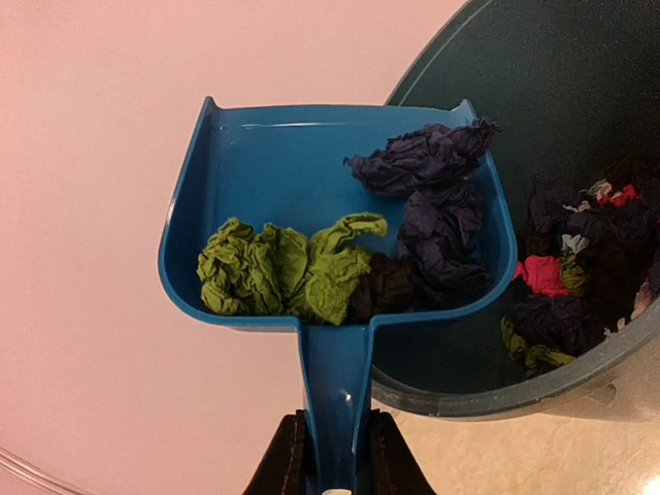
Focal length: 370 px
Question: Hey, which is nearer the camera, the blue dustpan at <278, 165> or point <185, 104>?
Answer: The blue dustpan at <278, 165>

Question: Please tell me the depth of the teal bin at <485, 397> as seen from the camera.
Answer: About 0.084m

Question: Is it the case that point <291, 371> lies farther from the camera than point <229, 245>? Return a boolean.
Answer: True

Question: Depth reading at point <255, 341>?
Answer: About 0.455m

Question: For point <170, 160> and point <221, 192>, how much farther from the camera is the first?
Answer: About 0.230m

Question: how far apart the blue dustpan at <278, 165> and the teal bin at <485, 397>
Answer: About 0.114m

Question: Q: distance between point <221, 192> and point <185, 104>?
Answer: About 0.277m

